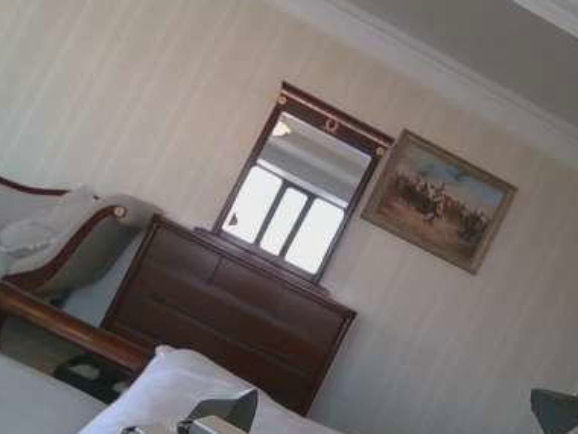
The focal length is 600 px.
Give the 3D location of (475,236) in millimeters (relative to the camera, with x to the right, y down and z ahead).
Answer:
(1155, 121, 3624)

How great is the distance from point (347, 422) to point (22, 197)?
89.07 inches

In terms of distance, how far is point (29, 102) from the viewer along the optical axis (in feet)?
12.164

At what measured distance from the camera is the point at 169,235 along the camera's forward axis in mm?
3168

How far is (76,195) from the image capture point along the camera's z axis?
135.58 inches

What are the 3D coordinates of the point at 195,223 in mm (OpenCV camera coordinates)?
(-543, 42, 3653)

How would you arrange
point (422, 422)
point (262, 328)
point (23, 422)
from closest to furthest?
point (23, 422)
point (262, 328)
point (422, 422)

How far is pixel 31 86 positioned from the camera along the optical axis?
12.185 ft

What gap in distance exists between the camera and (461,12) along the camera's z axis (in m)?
3.054

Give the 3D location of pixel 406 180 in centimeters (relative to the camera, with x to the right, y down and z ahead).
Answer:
(72.3, -22.2, 364.9)

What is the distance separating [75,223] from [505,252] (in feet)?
8.008

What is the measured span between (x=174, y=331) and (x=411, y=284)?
4.689 feet

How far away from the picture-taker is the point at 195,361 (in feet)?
5.278

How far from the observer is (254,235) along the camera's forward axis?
11.881 ft

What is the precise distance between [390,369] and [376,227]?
2.856ft

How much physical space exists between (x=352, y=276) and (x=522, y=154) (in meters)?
1.316

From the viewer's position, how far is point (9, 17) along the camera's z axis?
12.270 ft

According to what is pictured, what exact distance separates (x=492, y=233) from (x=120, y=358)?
103.35 inches

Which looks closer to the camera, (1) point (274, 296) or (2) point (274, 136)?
(1) point (274, 296)

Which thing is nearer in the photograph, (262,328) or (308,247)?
(262,328)

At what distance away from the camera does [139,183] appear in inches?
144.57

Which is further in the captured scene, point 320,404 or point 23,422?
point 320,404

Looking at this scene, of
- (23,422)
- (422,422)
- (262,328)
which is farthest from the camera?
(422,422)
